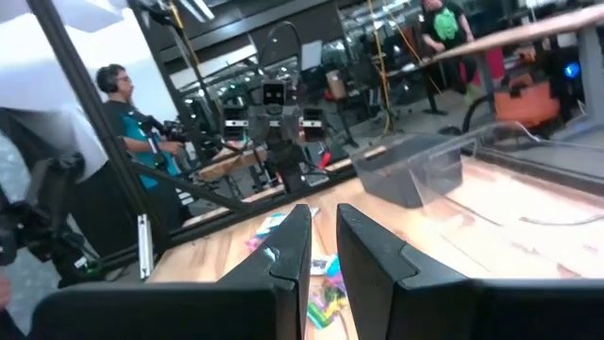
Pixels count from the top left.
The distance between the lens and the spot at pixel (578, 39) is 7 ft.
The vector from the spot at pixel (535, 240) to the spot at pixel (38, 122) has a length of 12 ft.
Seen from the camera, the spot at pixel (497, 151) lies at a depth of 2 ft.
Checking the spot at pixel (236, 272) against the spot at pixel (407, 86), the one with less depth is the spot at pixel (236, 272).
The distance between the camera and the spot at pixel (535, 240) comes out to 1 ft.
The distance between the camera and the spot at pixel (38, 122) comes out to 9 ft.
The scene depth at the spot at pixel (411, 103) is 15 ft.
